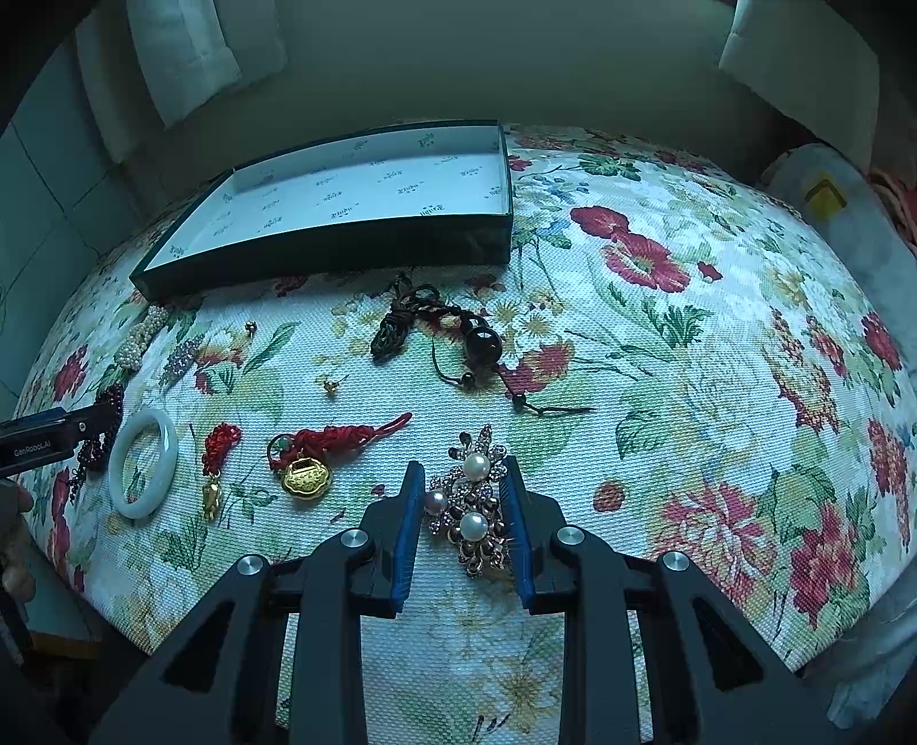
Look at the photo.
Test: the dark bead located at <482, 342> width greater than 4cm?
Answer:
nope
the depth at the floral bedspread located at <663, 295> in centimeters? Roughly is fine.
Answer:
18cm
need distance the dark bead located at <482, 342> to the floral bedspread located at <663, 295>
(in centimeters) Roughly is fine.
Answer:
12cm
